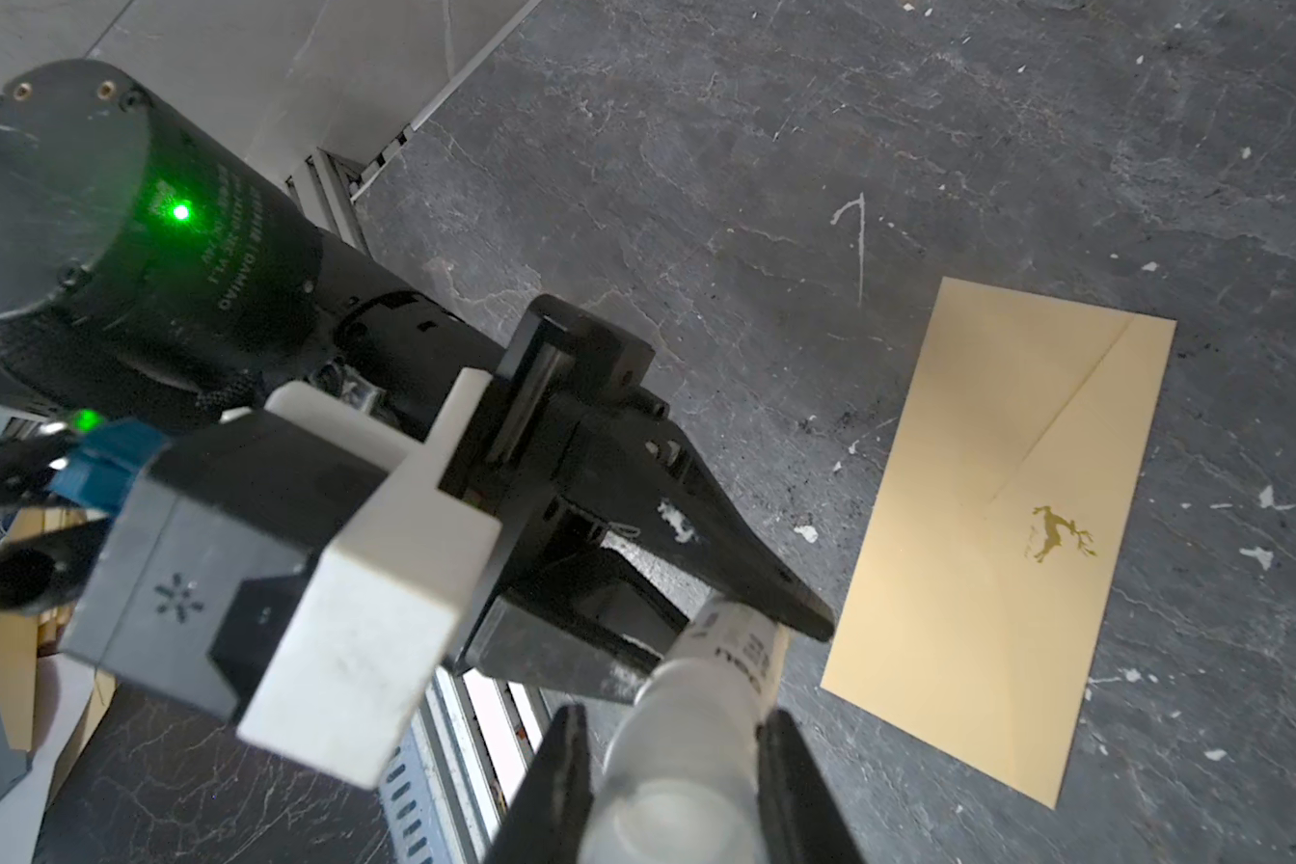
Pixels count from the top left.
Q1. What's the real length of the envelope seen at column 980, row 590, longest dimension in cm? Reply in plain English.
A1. A ruler laid along the envelope seen at column 980, row 590 would read about 21.9 cm.

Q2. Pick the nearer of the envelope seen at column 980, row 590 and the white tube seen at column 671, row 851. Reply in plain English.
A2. Of the two, the envelope seen at column 980, row 590 and the white tube seen at column 671, row 851, the one nearest the camera is the white tube.

